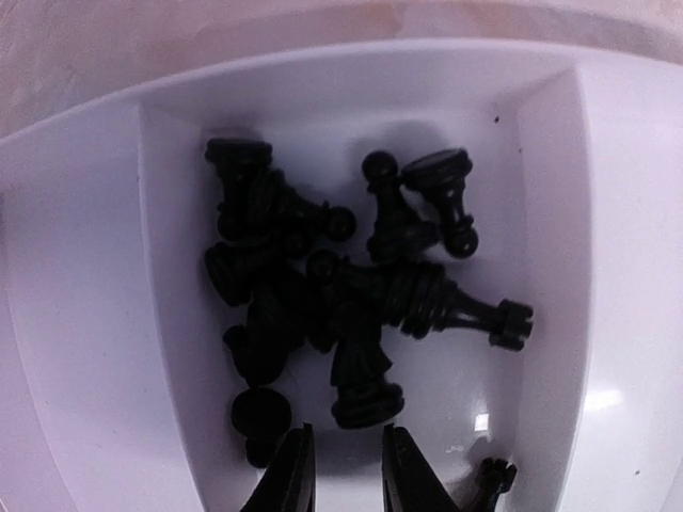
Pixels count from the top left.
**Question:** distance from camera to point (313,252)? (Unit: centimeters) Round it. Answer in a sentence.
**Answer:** The estimated depth of point (313,252) from the camera is 9 cm.

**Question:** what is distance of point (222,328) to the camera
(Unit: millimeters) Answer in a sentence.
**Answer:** From the lens, point (222,328) is about 90 mm away.

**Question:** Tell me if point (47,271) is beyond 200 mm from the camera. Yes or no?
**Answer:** no

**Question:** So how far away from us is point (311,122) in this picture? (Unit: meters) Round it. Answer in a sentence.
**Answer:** The distance between the lens and point (311,122) is 0.09 m.

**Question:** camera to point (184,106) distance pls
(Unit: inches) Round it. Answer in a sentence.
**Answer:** Point (184,106) lies at roughly 3 in from the camera.

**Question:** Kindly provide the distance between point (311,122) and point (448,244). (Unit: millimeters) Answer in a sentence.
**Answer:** distance from point (311,122) to point (448,244) is roughly 44 mm

